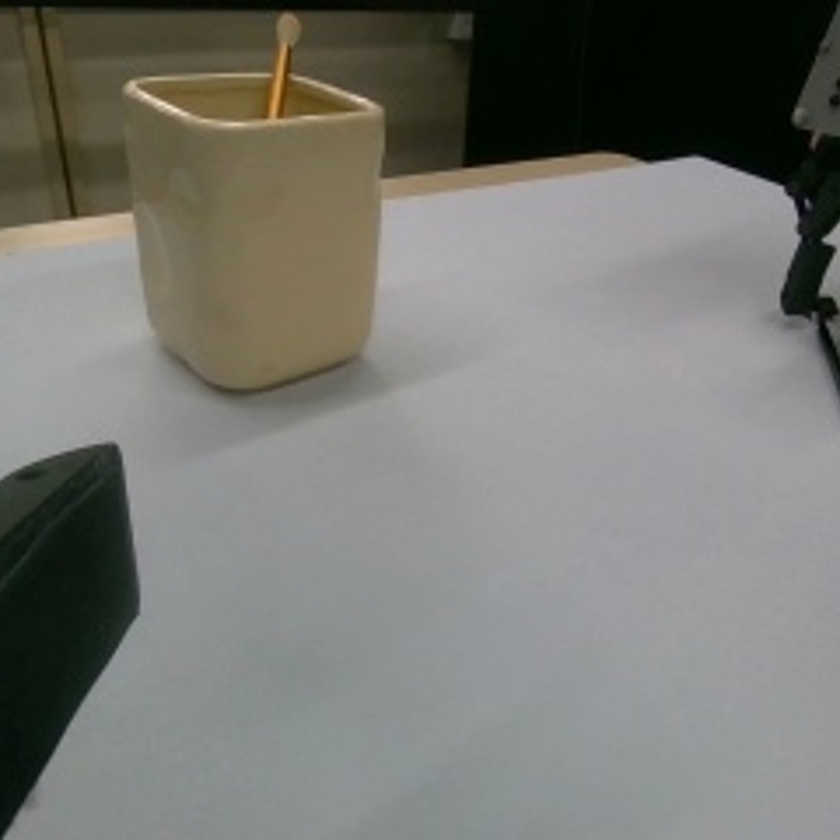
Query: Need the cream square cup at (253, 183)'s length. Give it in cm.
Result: Approximately 13.7 centimetres
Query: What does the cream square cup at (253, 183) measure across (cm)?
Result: Approximately 9.8 centimetres
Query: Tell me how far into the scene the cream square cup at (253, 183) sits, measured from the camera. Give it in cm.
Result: Approximately 26.5 centimetres
